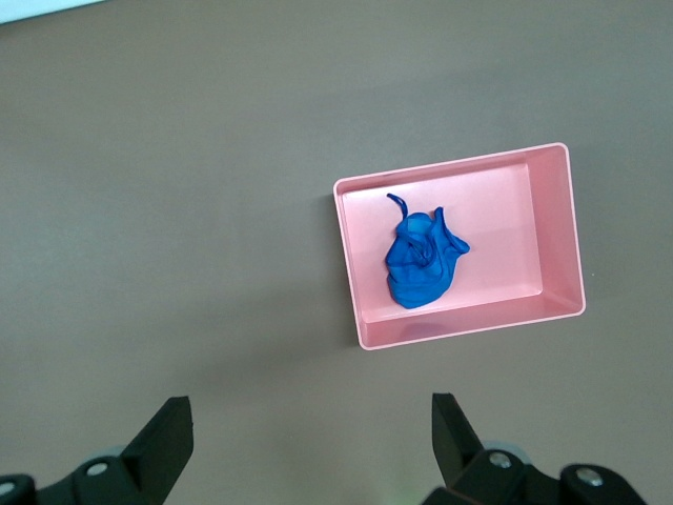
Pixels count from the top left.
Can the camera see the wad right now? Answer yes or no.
Yes.
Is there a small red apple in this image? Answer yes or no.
No.
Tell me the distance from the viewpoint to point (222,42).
620 millimeters.
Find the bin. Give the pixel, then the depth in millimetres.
(557,230), 588 millimeters
